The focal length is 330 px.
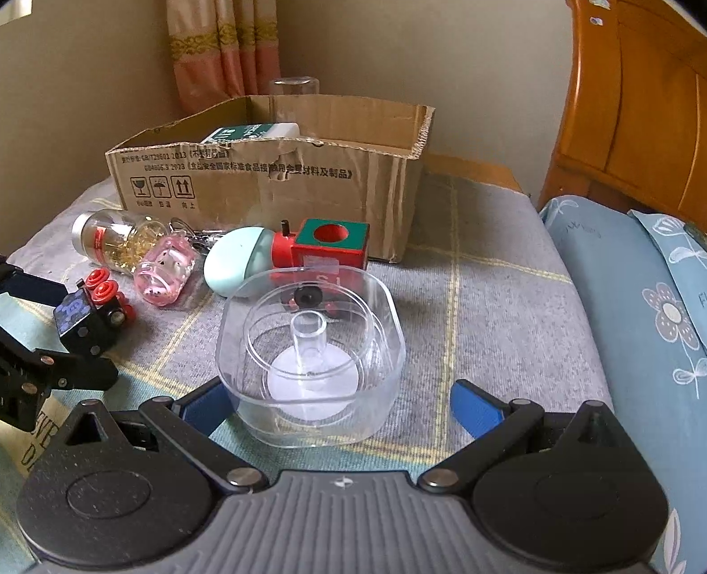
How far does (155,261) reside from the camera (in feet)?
0.593

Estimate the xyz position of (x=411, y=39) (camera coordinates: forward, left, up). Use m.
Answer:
(0.670, -0.153, 0.636)

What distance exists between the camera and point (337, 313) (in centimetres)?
14.6

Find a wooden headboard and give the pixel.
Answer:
[632,108]

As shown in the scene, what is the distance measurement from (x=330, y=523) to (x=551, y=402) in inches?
5.85

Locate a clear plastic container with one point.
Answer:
(310, 354)

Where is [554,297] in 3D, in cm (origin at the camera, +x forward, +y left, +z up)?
(20.5, -14.2, -0.6)

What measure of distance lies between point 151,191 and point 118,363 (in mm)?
141

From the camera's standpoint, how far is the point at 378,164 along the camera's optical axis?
0.176m

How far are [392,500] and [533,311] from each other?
0.184 metres

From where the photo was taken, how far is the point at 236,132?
0.869 ft

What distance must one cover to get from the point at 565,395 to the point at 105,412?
20.0 centimetres

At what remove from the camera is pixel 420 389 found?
151 mm

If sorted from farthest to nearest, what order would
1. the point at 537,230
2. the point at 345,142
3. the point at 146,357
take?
1. the point at 345,142
2. the point at 537,230
3. the point at 146,357

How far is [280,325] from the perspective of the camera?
0.149m

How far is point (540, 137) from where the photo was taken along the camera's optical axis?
0.720 meters

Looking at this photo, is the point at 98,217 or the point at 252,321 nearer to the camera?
the point at 252,321

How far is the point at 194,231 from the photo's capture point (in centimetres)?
23.7

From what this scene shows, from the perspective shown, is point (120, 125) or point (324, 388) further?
point (120, 125)
